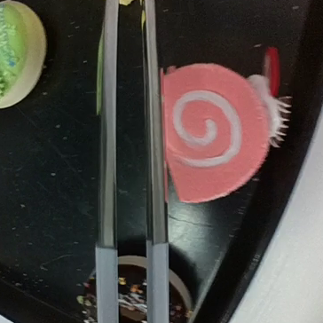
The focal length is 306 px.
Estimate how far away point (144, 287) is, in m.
0.158
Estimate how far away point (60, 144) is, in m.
0.185
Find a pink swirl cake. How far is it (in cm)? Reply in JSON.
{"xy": [210, 132], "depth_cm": 12.3}
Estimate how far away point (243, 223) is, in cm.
16.1
